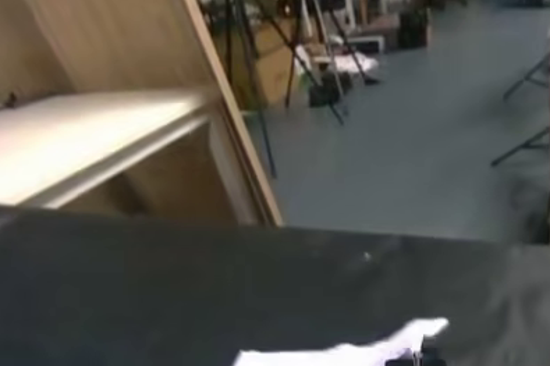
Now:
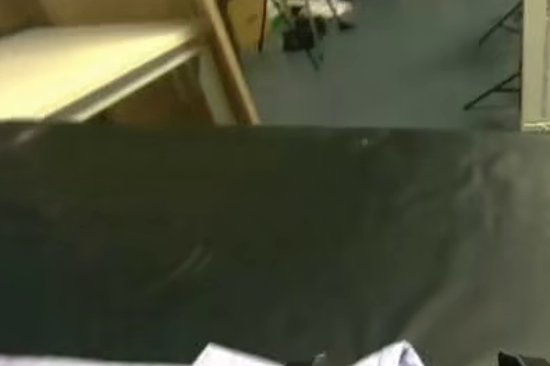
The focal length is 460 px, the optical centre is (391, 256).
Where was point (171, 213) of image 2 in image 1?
[108, 359]
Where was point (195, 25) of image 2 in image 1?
[204, 93]
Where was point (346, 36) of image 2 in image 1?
[371, 92]
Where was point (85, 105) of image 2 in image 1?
[76, 182]
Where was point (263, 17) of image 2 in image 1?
[291, 74]
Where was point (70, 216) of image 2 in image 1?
out of view
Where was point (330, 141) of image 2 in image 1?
[324, 252]
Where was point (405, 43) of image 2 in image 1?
[431, 98]
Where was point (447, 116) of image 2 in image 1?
[473, 172]
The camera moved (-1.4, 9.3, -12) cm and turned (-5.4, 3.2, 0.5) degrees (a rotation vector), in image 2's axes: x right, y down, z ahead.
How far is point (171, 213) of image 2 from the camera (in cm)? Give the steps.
Match in image 1: (108, 359)
Lens distortion: small
Without the rotation = (108, 359) rotated by (5.4, -3.2, -0.5) degrees = (77, 320)
Parallax in y = 320 - 213 = 107 px
Pixels from centre = 320 - 256 = 64 px
Depth = (focal length × move down - pixels from centre × move ahead) / parallax = (460 × 9.3 - 64 × (-12)) / 107 = (4278 - (-768)) / 107 = 5046 / 107 = 47.2 cm
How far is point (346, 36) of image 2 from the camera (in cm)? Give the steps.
Match in image 1: (371, 92)
Lens distortion: small
Without the rotation = (371, 92) rotated by (5.4, -3.2, -0.5) degrees = (342, 41)
Parallax in y = 41 - 36 = 5 px, too small to triangulate
Depth ≈ 369.5 cm
